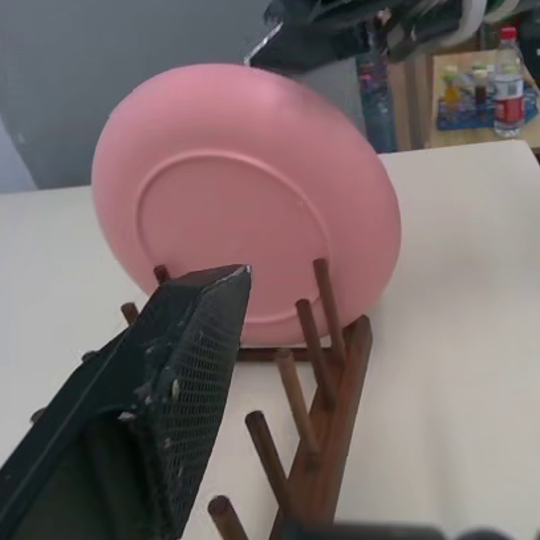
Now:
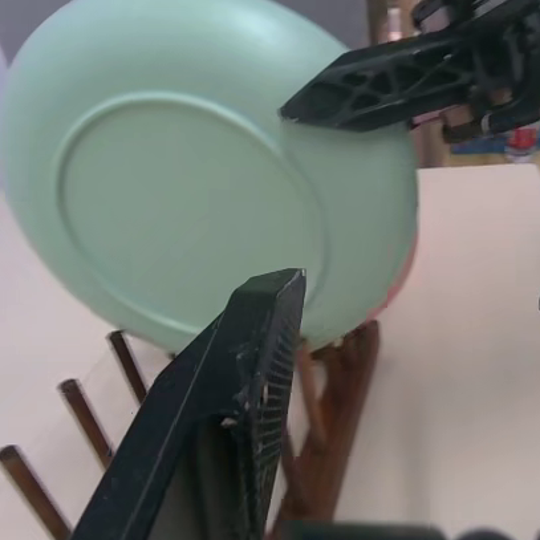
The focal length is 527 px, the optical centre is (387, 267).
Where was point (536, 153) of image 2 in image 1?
[525, 126]
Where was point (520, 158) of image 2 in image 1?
[509, 132]
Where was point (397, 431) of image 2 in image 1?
[393, 428]
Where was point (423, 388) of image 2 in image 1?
[419, 380]
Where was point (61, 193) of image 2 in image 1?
moved
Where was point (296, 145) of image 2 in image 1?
moved
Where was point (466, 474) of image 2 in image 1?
[466, 469]
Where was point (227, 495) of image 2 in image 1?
on the gripper
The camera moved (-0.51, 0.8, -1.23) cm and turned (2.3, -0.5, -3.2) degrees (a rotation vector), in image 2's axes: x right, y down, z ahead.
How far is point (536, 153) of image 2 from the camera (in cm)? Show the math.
In image 1: (525, 126)
Lens distortion: small
Without the rotation = (525, 126) rotated by (-2.3, 0.5, 3.2) degrees = (536, 156)
Parallax in y = 156 - 153 = 3 px, too small to triangulate
Depth by eye ≈ 108.2 cm
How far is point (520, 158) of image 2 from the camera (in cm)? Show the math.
In image 1: (509, 132)
Lens distortion: small
Without the rotation = (509, 132) rotated by (-2.3, 0.5, 3.2) degrees = (519, 161)
Parallax in y = 161 - 158 = 3 px, too small to triangulate
Depth by eye ≈ 106.2 cm
